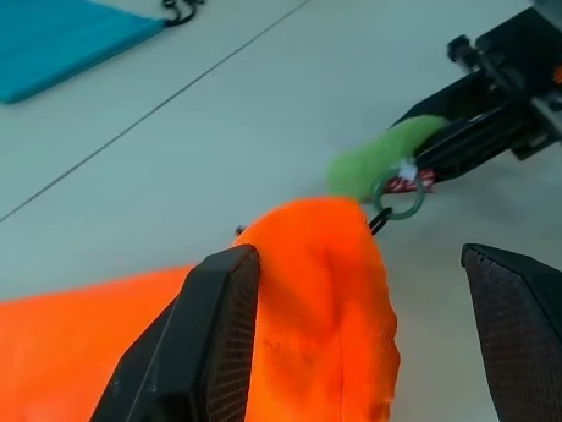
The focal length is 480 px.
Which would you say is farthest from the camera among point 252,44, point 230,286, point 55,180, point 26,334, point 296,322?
point 252,44

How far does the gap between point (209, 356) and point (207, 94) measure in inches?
12.16

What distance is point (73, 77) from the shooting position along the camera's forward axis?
37.9cm

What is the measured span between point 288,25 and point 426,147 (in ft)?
0.880

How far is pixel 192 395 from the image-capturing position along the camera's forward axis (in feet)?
0.200

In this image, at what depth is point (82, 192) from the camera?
0.936ft

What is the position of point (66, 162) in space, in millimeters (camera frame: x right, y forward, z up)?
(-130, 305, 30)

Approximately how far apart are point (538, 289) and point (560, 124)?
0.476 feet

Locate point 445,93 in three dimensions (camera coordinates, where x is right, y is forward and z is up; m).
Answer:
(0.079, 0.229, 0.056)

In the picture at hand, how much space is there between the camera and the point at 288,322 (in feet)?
0.341

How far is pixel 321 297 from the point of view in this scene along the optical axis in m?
0.107

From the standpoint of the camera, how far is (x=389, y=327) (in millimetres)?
112

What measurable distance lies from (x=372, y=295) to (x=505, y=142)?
140 millimetres

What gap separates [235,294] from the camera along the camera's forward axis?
8.0 centimetres

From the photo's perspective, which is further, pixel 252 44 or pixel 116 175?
pixel 252 44

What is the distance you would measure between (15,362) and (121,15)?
34.5 centimetres

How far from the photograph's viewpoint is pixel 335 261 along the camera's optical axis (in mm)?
111

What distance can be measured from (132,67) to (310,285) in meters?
0.332

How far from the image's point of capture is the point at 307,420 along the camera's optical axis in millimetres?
104

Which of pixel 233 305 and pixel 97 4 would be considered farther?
pixel 97 4

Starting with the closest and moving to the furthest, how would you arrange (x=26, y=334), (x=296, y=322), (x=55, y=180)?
(x=296, y=322) → (x=26, y=334) → (x=55, y=180)

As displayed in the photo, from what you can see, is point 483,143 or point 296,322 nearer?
point 296,322

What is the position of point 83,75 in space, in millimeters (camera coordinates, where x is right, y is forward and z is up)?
(-149, 382, 103)
